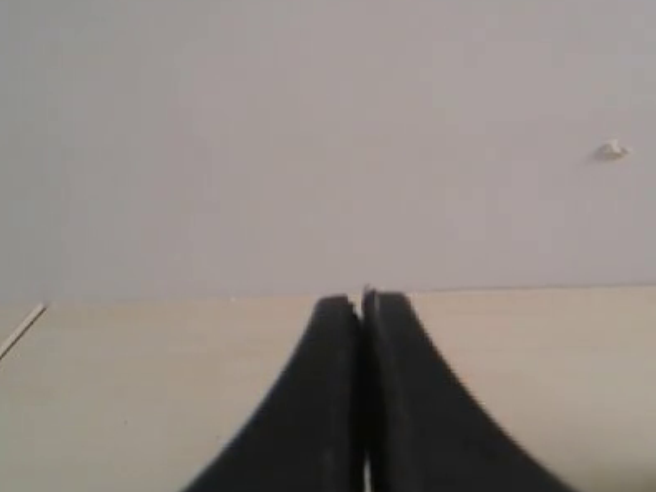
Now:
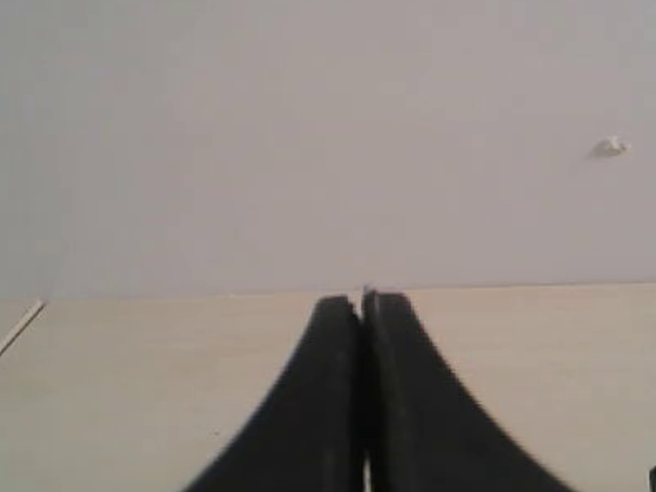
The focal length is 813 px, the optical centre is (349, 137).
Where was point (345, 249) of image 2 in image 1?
[346, 252]
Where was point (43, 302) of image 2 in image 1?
[45, 305]
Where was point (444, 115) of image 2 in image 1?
[446, 119]
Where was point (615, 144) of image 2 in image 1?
[615, 148]
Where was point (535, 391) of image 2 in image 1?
[537, 394]
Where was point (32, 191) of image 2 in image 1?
[34, 194]
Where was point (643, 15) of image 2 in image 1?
[643, 20]
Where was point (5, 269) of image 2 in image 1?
[7, 272]
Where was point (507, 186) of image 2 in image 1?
[508, 190]
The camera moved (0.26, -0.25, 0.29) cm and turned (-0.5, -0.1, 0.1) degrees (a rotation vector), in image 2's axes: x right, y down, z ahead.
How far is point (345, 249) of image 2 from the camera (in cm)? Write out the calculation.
In image 1: (346, 252)
Lens distortion: small
With the camera's turn undone = (346, 252) rotated by (0.5, 0.1, -0.1) degrees = (348, 245)
Parallax in y = 245 - 249 = -4 px, too small to triangulate
Depth by eye ≈ 72.7 cm
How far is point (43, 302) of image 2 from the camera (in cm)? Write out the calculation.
In image 1: (45, 305)
Lens distortion: small
With the camera's turn undone = (45, 305) rotated by (0.5, 0.1, -0.1) degrees = (47, 298)
Parallax in x = 47 - 43 = 4 px, too small to triangulate
Depth by eye ≈ 77.1 cm
